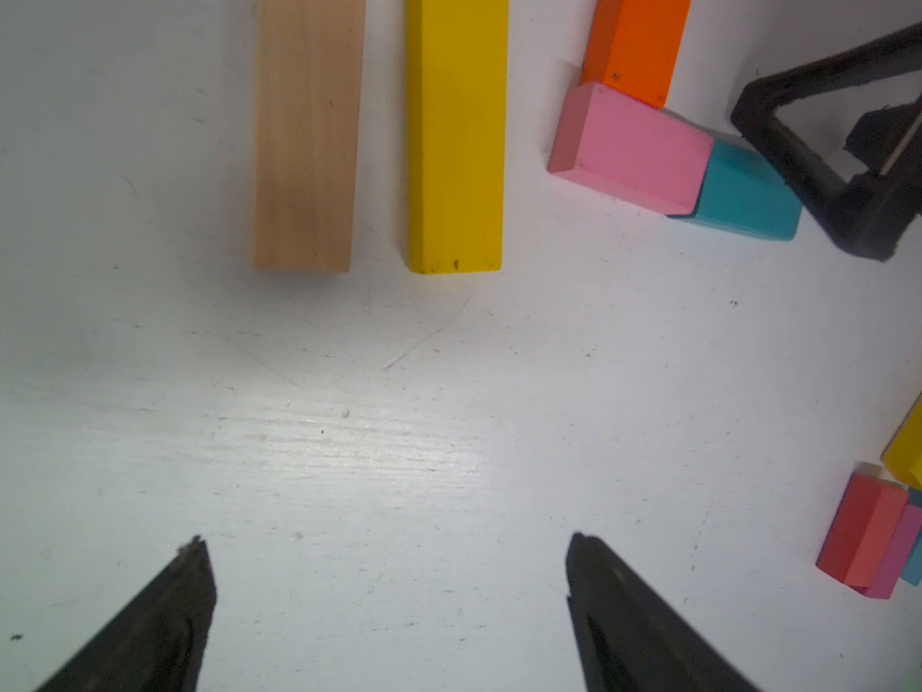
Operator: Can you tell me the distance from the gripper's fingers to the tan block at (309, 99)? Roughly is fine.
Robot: 11 cm
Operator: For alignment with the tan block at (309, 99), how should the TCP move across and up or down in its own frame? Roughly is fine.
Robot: left: 3 cm and up: 8 cm
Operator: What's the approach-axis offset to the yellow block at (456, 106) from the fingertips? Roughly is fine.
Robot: 8 cm
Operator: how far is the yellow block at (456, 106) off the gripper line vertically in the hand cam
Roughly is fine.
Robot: up: 8 cm
